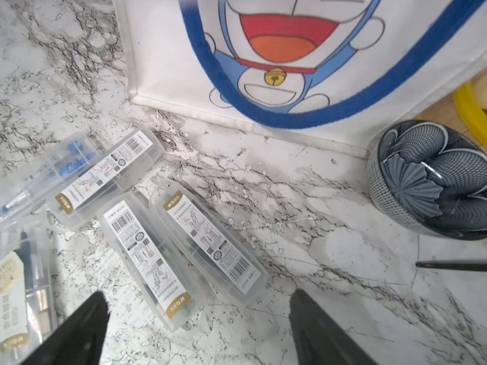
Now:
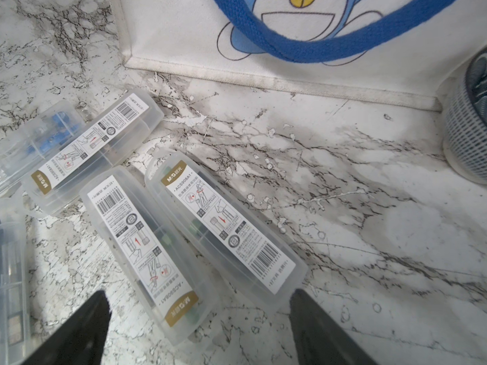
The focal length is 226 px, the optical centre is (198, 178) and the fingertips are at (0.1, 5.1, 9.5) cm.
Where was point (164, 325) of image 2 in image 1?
[164, 317]
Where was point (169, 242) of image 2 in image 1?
[168, 255]
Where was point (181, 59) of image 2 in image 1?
[179, 101]
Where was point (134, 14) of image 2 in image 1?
[142, 65]
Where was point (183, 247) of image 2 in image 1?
[178, 259]
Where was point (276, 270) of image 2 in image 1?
[247, 277]
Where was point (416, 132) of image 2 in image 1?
[353, 174]
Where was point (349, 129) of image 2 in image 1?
[306, 169]
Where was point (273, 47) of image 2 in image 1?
[251, 112]
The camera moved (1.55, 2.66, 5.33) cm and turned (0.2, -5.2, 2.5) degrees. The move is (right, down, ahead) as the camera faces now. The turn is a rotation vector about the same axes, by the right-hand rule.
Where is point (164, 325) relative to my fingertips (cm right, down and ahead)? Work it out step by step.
Match in image 1: (164, 317)
Lens distortion: small
Without the rotation = (164, 317) rotated by (-0.2, 5.2, -2.5) degrees = (191, 318)
Parallax in x = 191 - 164 = 27 px
Pixels from centre = 191 - 198 = -7 px
Depth = (focal length * move right - pixels from centre * move ahead) / parallax = (226 * 1.55 - (-7) * 5.33) / 27 = (350.3 - (-37.31)) / 27 = 387.61 / 27 = 14.4 cm
Right of the camera ~ -2.2 cm
Down from the camera ~ 8.8 cm
From the fingertips = (right, down, depth) - fingertips = (-2.2, 8.8, 14.4) - (0.1, 5.1, 9.5) = (-2.3, 3.7, 4.9) cm
Is that point where the fingertips would close? no
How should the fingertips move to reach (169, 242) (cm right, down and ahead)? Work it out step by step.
Match in image 1: (168, 255)
Lens distortion: small
Without the rotation = (168, 255) rotated by (-0.2, 5.2, -2.5) degrees = (192, 256)
Parallax in x = 192 - 169 = 23 px
Pixels from centre = 192 - 198 = -6 px
Depth = (focal length * move right - pixels from centre * move ahead) / parallax = (226 * 1.55 - (-6) * 5.33) / 23 = (350.3 - (-31.98)) / 23 = 382.28 / 23 = 16.6 cm
Right of the camera ~ -2.2 cm
Down from the camera ~ 4.4 cm
From the fingertips = (right, down, depth) - fingertips = (-2.2, 4.4, 16.6) - (0.1, 5.1, 9.5) = (-2.3, -0.7, 7.1) cm
Is that point where the fingertips would close? no
